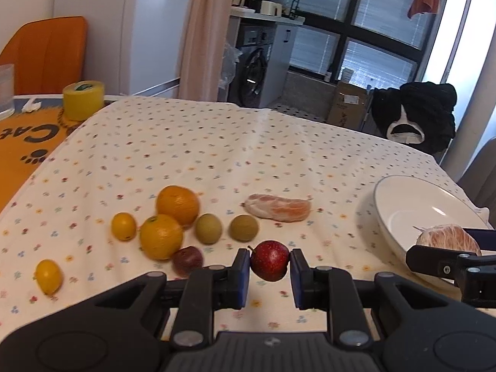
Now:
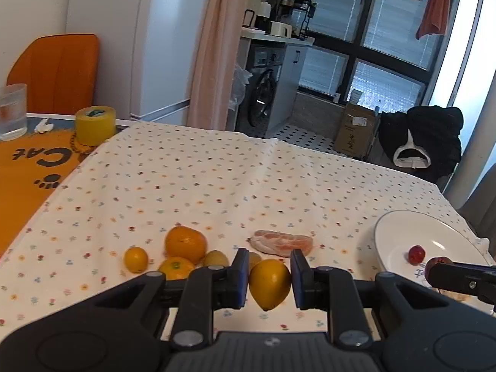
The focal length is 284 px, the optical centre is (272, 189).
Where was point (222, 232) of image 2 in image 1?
[215, 196]
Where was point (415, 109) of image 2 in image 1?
[408, 85]
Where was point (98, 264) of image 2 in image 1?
[84, 233]
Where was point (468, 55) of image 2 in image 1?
[460, 34]
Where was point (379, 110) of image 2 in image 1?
[371, 87]
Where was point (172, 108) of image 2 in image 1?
[161, 87]
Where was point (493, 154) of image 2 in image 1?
[487, 130]
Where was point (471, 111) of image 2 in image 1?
[464, 91]
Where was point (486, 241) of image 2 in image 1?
[486, 210]
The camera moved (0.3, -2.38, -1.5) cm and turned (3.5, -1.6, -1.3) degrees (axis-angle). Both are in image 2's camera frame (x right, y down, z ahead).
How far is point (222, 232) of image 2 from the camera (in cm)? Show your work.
Match in image 1: (215, 196)
Lens distortion: small
Corrected for the turn = (215, 196) rotated by (-3.5, 1.6, 1.3) degrees = (223, 212)
Shift in y = 212 − 232 = -20 px
Pixels from centre = 212 − 189 = 23 px
Depth = (focal length × move down − pixels from centre × move ahead) / shift = (284 × (-2.38) − 23 × (-1.5)) / (-20) = (-675.92 − (-34.5)) / (-20) = -641.42 / (-20) = 32.1 cm
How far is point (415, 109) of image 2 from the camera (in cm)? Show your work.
Match in image 1: (408, 85)
Lens distortion: too large to triangulate
Estimated depth ≈ 121.5 cm
